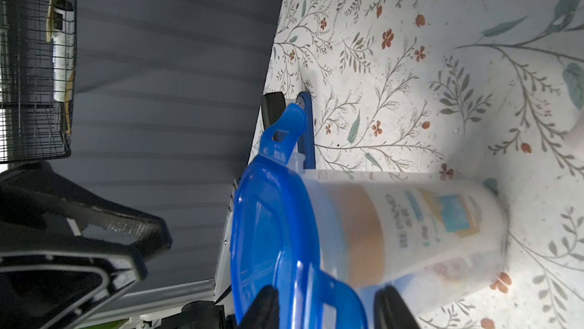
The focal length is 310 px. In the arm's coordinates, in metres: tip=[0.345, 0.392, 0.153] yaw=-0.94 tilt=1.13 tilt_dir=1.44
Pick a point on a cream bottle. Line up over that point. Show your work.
Cream bottle: at (361, 230)
Going straight down, the gripper lands at: (332, 303)
Offset right in the image ≈ -0.016 m (as if seen from straight overhead; perspective puts the point's pixel right of the landing spot)
Offset up in the image ≈ 0.018 m
Image right, in the arm's axes = (cos(yaw), sin(yaw)) = (cos(-0.94), sin(-0.94)) = (0.590, -0.808)
Image up, in the arm's axes = (-sin(yaw), cos(yaw)) = (0.808, 0.590)
Move = offset right · image right + offset up · image up = -0.016 · (0.590, -0.808) + 0.018 · (0.808, 0.590) = (0.005, 0.024) m
Goal = tip + move = (0.345, 0.392) + (0.005, 0.024) = (0.350, 0.416) m
Distance to move = √(0.005² + 0.024²) = 0.025 m
Lined up already (within 0.02 m)? 0.025 ≥ 0.02, so no
